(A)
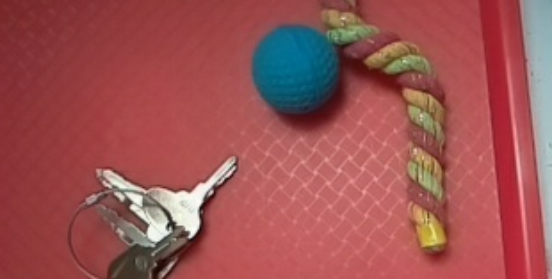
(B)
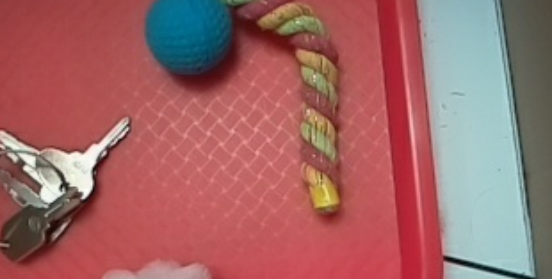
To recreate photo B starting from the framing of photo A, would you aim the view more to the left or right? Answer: right
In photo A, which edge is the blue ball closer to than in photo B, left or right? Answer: right
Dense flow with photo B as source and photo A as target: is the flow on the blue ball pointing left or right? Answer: right
